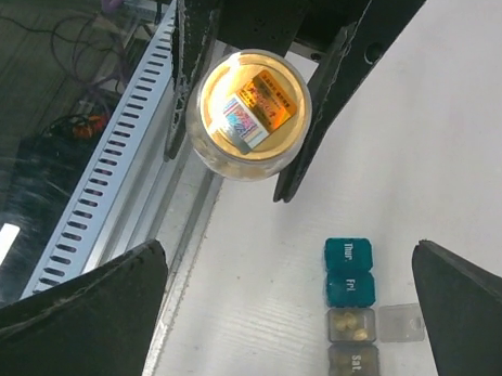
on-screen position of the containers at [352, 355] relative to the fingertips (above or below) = Below
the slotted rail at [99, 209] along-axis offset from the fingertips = 6 inches
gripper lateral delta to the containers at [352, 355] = 2 inches to the right
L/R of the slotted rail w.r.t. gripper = Left
